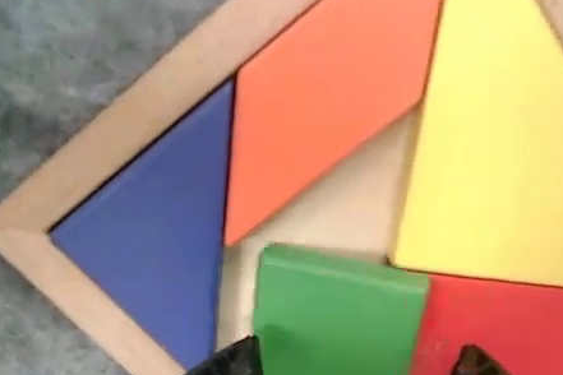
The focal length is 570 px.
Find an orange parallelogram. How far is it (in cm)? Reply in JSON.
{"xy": [331, 89], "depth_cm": 11.0}
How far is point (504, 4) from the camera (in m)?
0.107
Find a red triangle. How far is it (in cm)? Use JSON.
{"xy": [510, 346], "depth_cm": 13.3}
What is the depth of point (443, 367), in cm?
13.5
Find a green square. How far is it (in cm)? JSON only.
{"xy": [337, 332], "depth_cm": 12.3}
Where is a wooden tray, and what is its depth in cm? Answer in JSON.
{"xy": [90, 167], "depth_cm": 11.3}
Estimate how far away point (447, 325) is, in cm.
13.0
